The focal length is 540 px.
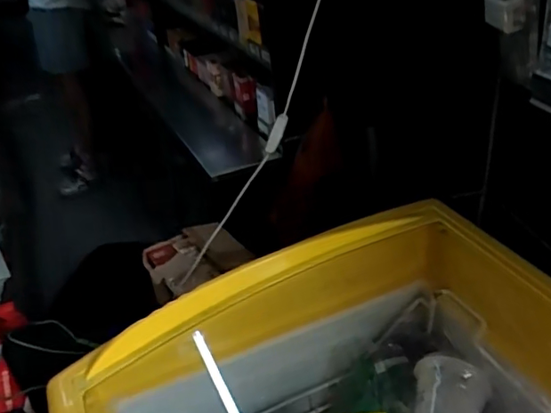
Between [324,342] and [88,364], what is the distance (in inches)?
12.78

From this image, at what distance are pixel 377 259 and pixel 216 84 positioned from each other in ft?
2.758

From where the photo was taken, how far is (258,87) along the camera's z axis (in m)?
1.153

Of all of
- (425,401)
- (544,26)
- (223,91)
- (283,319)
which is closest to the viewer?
(544,26)

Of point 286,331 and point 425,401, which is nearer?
point 425,401

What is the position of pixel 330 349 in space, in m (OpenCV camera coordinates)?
(0.082, 0.211, 0.791)

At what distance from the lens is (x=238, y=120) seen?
132.3cm

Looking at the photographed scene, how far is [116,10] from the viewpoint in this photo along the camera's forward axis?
6.377ft

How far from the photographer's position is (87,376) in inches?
25.73

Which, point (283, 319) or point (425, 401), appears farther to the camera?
point (283, 319)

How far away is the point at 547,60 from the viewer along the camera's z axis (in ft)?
1.957

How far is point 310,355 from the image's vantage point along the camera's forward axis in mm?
785

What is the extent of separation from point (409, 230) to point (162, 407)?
1.348 ft

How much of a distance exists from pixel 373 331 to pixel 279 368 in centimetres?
15.4

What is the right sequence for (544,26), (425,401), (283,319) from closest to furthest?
(544,26), (425,401), (283,319)

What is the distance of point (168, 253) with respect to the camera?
1.015 metres

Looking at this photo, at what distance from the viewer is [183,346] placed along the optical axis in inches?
26.68

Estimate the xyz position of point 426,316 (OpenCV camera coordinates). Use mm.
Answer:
(226, 164, 799)

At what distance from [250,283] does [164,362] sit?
0.485 ft

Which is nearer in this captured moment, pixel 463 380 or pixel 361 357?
pixel 463 380

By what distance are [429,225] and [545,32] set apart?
29.4 centimetres

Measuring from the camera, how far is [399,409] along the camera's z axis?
0.691 metres

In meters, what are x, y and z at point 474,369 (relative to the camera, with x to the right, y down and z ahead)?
(0.253, 0.208, 0.681)
